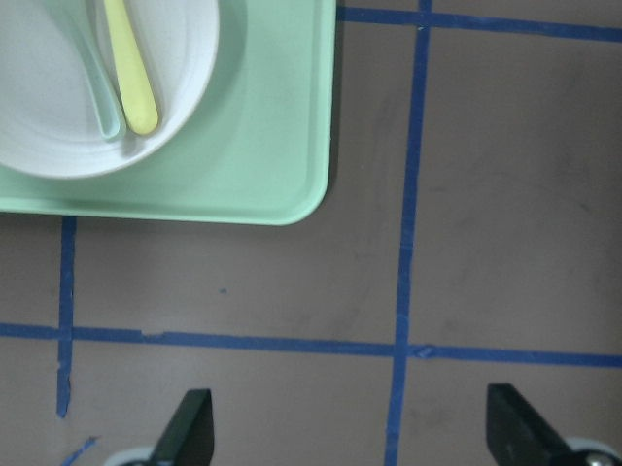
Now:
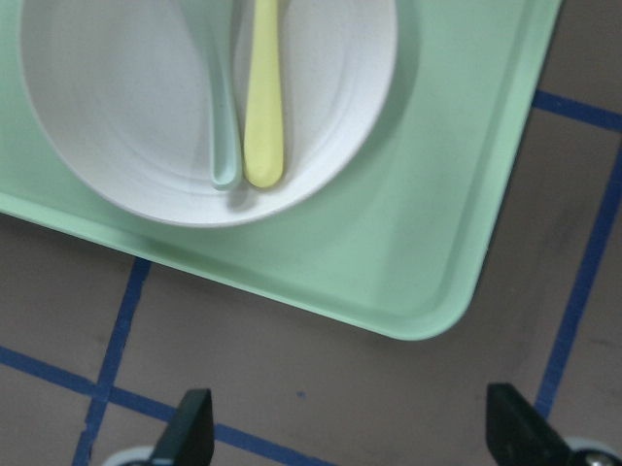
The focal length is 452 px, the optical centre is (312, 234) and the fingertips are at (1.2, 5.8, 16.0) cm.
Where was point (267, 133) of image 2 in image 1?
[137, 89]
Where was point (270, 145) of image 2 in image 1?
[143, 98]
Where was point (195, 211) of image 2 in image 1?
[97, 165]
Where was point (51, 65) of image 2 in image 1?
out of view
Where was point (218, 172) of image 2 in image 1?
[106, 129]
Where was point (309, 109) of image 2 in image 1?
[168, 63]
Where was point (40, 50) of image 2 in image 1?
out of view
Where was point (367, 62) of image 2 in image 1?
[203, 15]
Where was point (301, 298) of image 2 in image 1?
[202, 214]
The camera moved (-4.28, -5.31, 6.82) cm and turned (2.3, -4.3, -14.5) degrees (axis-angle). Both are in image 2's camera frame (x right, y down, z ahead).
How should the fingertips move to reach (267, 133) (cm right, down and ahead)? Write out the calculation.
In image 1: (137, 89)
Lens distortion: small
With the camera's turn undone = (137, 89) rotated by (-2.3, 4.3, 14.5) degrees = (214, 78)
Shift in y = 78 - 133 = -55 px
Pixels from centre = 78 - 234 = -156 px
Depth = (focal length * move down - pixels from centre * move ahead) / shift = (452 * (-5.31) - (-156) * 6.82) / (-55) = (-2400.12 - (-1063.92)) / (-55) = -1336.2 / (-55) = 24.3 cm
Right of the camera = (x - centre x) * depth / focal length = (267 - 312) * 24.3 / 452 = -2.4 cm
Down from the camera = (y - centre y) * depth / focal length = (133 - 234) * 24.3 / 452 = -5.4 cm
Offset = (right, down, depth) - fingertips = (-2.4, -5.4, 24.3) - (1.2, 5.8, 16.0) = (-3.6, -11.2, 8.3) cm
Would the fingertips close on that exact spot? no
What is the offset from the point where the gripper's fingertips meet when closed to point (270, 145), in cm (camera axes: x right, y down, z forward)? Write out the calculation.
In image 1: (143, 98)
Lens distortion: small
With the camera's turn undone = (143, 98) rotated by (-2.3, 4.3, 14.5) degrees = (218, 88)
Shift in y = 88 - 145 = -57 px
Pixels from centre = 88 - 234 = -146 px
Depth = (focal length * move down - pixels from centre * move ahead) / shift = (452 * (-5.31) - (-146) * 6.82) / (-57) = (-2400.12 - (-995.72)) / (-57) = -1404.4 / (-57) = 24.6 cm
Right of the camera = (x - centre x) * depth / focal length = (270 - 312) * 24.6 / 452 = -2.3 cm
Down from the camera = (y - centre y) * depth / focal length = (145 - 234) * 24.6 / 452 = -4.8 cm
Offset = (right, down, depth) - fingertips = (-2.3, -4.8, 24.6) - (1.2, 5.8, 16.0) = (-3.5, -10.6, 8.6) cm
Would the fingertips close on that exact spot? no
